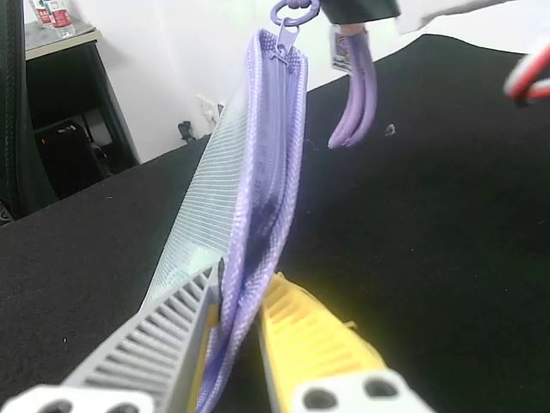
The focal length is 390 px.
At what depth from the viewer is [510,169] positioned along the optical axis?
384 millimetres

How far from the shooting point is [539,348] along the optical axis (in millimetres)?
233

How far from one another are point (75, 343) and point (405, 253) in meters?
0.274

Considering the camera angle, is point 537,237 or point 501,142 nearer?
point 537,237

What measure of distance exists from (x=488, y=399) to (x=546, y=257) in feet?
0.410

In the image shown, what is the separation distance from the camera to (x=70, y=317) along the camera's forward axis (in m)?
0.318

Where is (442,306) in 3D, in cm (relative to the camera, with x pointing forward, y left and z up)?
(27.7, -11.9, -7.2)

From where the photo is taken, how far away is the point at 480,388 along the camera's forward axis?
0.736ft

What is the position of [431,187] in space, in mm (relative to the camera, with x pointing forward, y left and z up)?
(397, -161, 19)

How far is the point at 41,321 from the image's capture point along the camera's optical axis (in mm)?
321

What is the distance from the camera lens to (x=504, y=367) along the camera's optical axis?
0.756 ft

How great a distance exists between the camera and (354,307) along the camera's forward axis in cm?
29.6

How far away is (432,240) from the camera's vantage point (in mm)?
335

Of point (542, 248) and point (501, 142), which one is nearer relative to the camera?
point (542, 248)

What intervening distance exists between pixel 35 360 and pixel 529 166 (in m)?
0.465

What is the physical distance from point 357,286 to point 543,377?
0.431 ft

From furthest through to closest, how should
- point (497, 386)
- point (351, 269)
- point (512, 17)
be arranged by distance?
point (512, 17)
point (351, 269)
point (497, 386)

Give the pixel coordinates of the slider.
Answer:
[279,43]
